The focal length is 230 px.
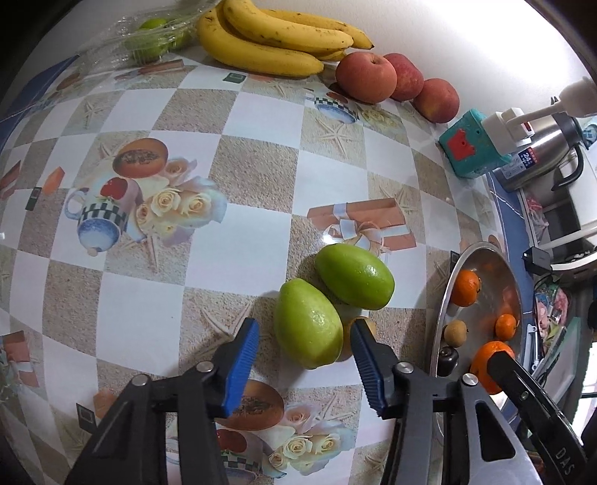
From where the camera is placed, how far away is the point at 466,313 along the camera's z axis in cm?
20.8

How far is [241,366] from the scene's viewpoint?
84 mm

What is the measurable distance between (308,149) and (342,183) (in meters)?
0.043

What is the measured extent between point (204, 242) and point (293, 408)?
12.9 cm

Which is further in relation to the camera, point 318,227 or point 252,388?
point 318,227

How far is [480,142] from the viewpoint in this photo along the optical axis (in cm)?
19.8

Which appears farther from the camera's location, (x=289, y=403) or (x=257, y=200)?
(x=257, y=200)

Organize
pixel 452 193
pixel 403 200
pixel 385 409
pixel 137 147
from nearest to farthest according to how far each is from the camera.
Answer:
pixel 385 409 → pixel 137 147 → pixel 403 200 → pixel 452 193

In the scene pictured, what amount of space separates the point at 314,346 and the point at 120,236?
149 millimetres

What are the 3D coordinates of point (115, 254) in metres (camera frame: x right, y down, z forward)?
(-0.130, -0.005, 0.120)

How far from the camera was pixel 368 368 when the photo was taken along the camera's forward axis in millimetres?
85

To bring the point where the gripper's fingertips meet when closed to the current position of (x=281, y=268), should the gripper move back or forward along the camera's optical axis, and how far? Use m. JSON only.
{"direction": "forward", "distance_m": 0.024}

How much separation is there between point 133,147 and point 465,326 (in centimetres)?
33.8

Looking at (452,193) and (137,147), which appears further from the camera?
(452,193)

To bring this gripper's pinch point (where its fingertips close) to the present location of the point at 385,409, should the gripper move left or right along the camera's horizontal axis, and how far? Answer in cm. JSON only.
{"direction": "right", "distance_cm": 2.8}

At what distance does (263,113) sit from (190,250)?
13.7 centimetres

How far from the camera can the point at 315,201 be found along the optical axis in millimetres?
173

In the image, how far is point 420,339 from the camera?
0.590 ft

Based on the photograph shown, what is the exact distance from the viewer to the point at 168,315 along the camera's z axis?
0.125 meters

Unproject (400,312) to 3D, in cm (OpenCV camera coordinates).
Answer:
(8.3, 4.2, 17.8)

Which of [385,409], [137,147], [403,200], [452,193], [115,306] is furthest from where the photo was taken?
[452,193]

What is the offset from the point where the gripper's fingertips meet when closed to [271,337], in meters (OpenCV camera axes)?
(-0.020, 0.014, 0.013)

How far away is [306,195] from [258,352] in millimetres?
119

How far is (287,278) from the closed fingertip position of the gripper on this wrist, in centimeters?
3.6

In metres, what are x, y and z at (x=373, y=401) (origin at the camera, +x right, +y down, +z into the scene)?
(0.027, 0.053, 0.072)

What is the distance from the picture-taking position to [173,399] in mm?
60

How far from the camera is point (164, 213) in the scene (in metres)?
0.135
